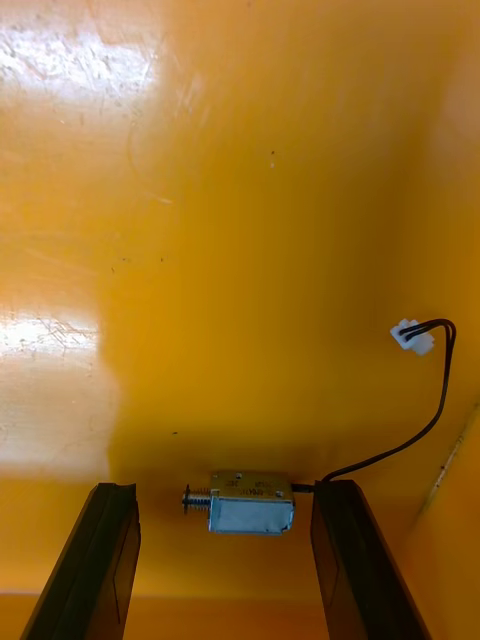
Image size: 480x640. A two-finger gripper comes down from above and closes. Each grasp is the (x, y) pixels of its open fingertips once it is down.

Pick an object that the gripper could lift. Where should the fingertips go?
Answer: [[230, 535], [248, 447]]

